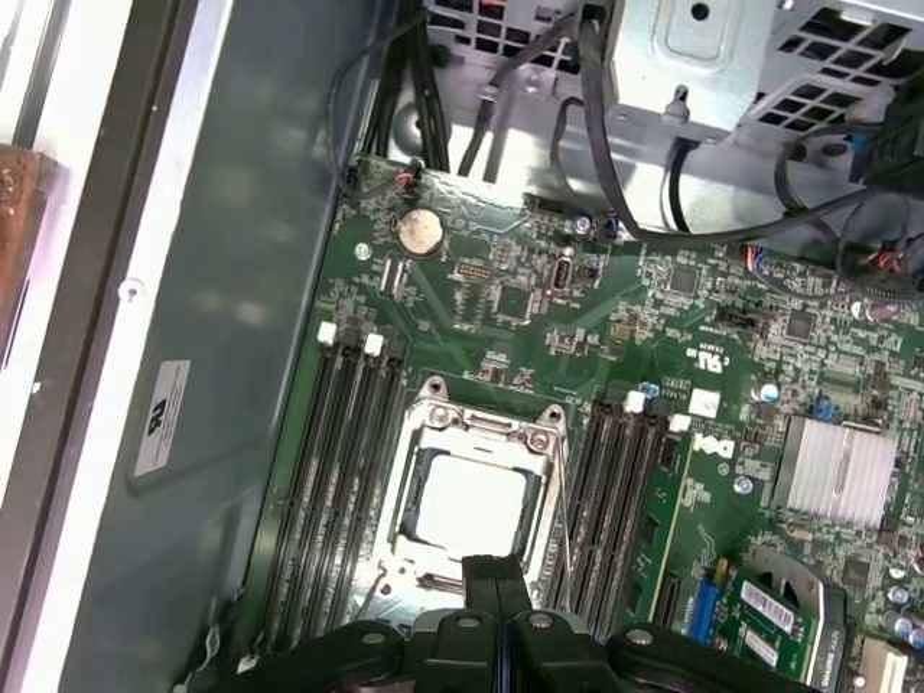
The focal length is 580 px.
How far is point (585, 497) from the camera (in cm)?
25.7
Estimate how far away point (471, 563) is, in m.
0.148
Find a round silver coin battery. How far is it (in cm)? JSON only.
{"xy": [422, 228], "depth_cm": 25.6}
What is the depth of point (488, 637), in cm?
10.2
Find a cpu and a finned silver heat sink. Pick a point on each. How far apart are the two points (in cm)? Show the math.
Cpu: at (465, 510), depth ≈ 25.1 cm
Finned silver heat sink: at (838, 468), depth ≈ 25.0 cm
Offset in the image plane ≈ 16.5 cm
Depth offset = 25.1 - 25.0 = 0.1 cm
Total distance = √(offset in the image plane² + depth offset²) = √(16.5² + 0.1²) = 16.5 cm
